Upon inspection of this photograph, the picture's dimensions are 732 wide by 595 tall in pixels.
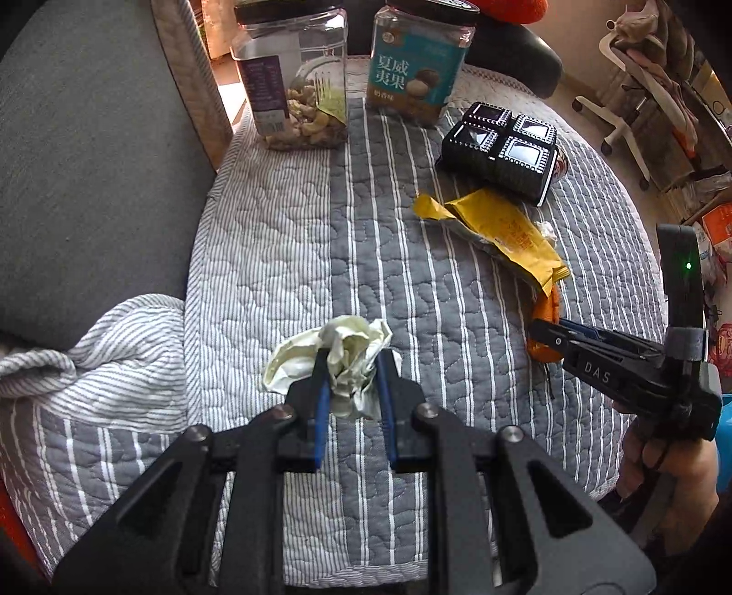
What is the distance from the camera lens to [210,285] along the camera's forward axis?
0.656 feet

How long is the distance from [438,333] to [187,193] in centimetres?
22.4

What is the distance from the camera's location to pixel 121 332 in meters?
0.107

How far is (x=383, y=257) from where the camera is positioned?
0.226 m

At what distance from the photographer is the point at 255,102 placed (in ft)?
0.665

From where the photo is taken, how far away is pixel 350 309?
212 mm

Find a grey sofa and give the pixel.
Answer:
(82, 160)

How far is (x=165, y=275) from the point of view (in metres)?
0.163

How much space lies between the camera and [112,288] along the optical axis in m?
0.109

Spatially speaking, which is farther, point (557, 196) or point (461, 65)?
point (557, 196)

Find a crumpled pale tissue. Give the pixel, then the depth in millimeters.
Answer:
(338, 352), 112 millimeters

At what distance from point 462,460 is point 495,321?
187 mm

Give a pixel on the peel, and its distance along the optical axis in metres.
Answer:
[544, 306], 0.201 metres

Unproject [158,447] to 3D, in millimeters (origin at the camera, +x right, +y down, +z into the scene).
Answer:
(-110, 90, 111)

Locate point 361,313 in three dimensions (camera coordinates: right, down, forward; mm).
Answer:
(6, 19, 213)

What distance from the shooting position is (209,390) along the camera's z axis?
0.172 meters

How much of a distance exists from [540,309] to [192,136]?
12.69 inches

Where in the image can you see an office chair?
(657, 89)

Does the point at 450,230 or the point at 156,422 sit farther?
the point at 450,230

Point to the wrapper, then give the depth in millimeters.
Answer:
(508, 228), 232 millimeters

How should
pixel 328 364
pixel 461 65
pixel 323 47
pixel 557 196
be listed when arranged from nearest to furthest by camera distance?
1. pixel 328 364
2. pixel 323 47
3. pixel 461 65
4. pixel 557 196

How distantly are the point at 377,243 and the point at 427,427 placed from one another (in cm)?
17.9
